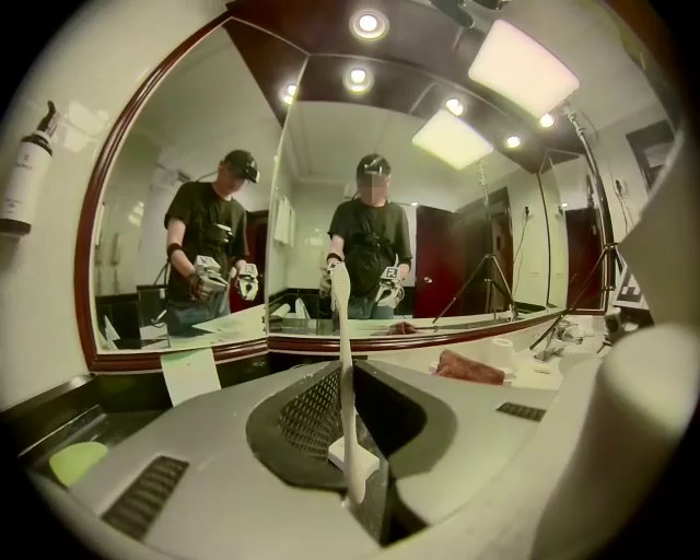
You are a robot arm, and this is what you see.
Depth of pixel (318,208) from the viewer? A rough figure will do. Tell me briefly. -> Depth: 70in.
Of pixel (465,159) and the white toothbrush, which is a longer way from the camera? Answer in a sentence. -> It's pixel (465,159).
